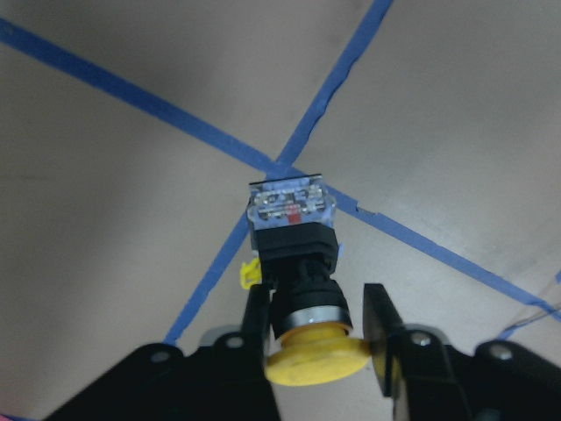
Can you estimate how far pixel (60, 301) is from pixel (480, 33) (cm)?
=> 28.0 cm.
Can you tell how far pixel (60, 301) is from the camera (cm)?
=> 24.6 cm.
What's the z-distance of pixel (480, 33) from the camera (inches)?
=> 8.3 in.
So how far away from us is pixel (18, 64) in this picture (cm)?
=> 17.7 cm.
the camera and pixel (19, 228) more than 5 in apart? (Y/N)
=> Y.
